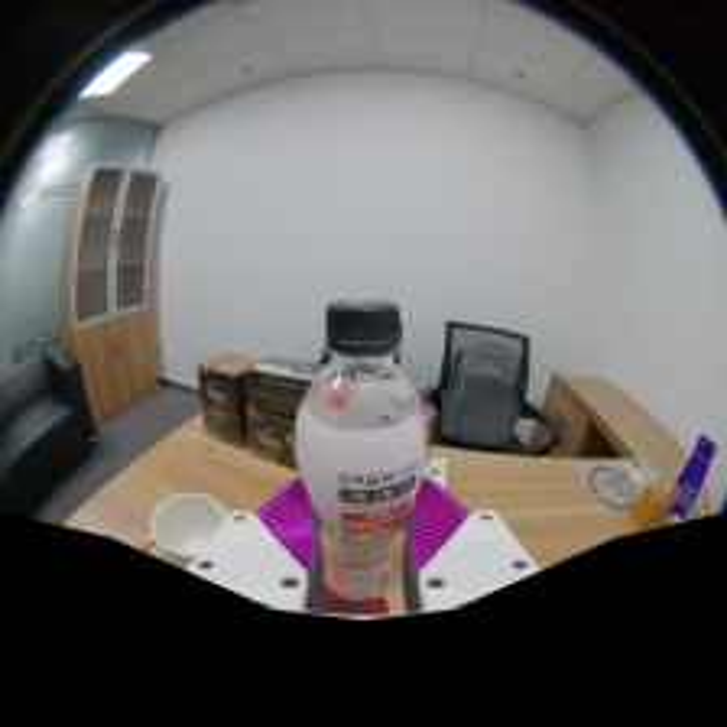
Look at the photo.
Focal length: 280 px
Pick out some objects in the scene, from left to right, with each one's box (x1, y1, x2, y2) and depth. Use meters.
white bowl: [153, 493, 227, 558], 0.234 m
brown cardboard box: [198, 354, 256, 448], 0.429 m
brown cardboard box: [247, 406, 299, 471], 0.433 m
black office chair: [422, 321, 561, 454], 1.069 m

